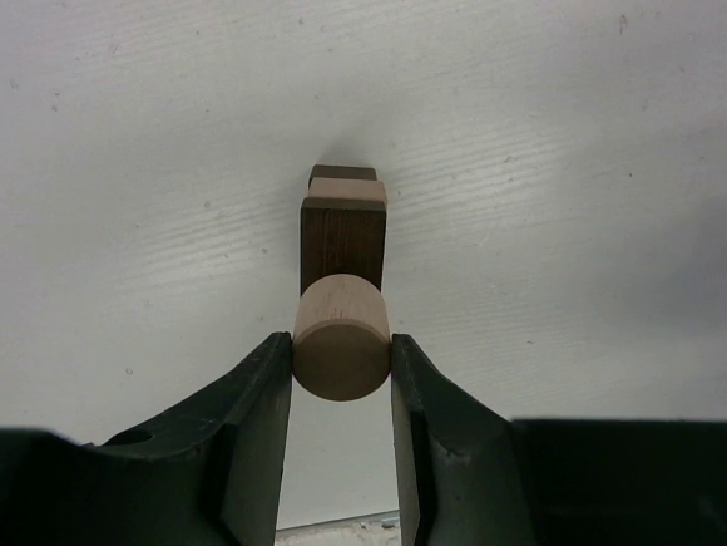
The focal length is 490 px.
the spot at pixel (x=505, y=326) to the spot at pixel (x=16, y=127) dist (centimeters): 26.6
range the spot at pixel (x=246, y=59) to the spot at pixel (x=362, y=196) (centimeters): 9.1
additional distance the spot at pixel (x=505, y=326) beyond the spot at pixel (x=246, y=59) (centimeters): 5.9
range to the spot at pixel (x=362, y=196) (centimeters): 18.2
range the spot at pixel (x=692, y=321) to the spot at pixel (x=327, y=167) (centimeters): 22.7
depth to the spot at pixel (x=692, y=321) (centimeters): 28.0
